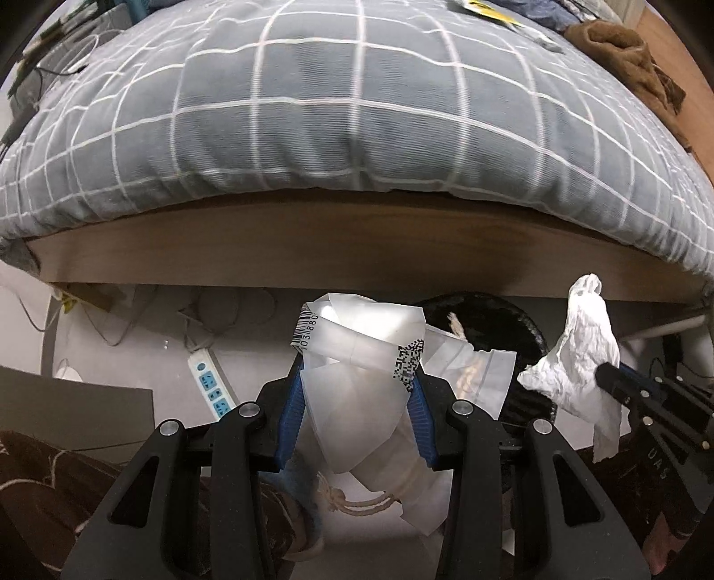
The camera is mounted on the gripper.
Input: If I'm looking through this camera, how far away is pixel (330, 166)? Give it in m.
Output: 0.119
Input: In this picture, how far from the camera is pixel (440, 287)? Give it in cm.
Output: 31.6
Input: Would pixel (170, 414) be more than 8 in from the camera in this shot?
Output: Yep
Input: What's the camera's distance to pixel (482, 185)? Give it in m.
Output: 0.120
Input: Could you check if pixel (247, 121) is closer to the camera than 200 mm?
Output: Yep
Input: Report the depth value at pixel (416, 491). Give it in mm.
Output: 81
